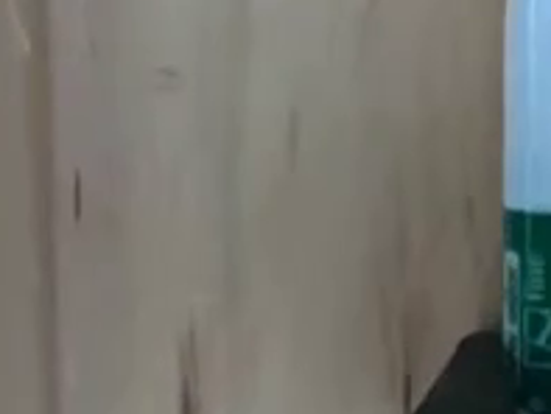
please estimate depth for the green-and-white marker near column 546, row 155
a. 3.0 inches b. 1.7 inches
a

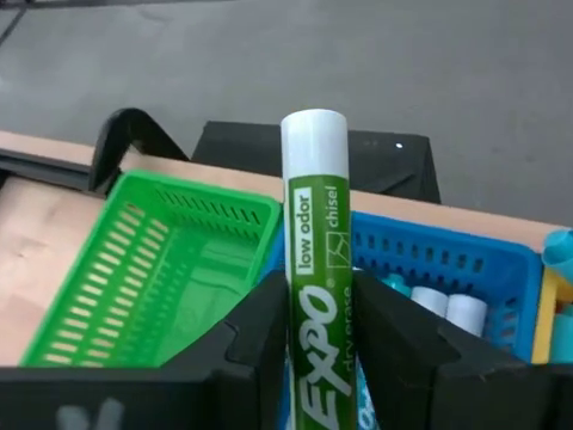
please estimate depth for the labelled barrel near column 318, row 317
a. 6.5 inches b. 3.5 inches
b

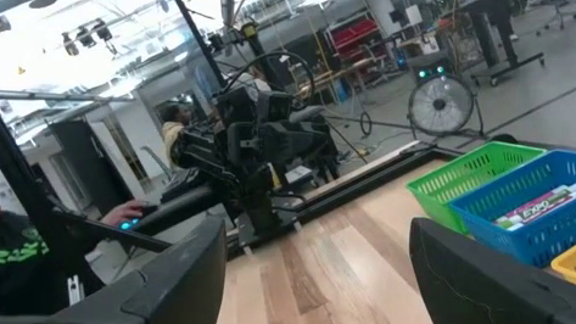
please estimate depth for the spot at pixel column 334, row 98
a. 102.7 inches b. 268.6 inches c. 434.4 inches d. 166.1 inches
d

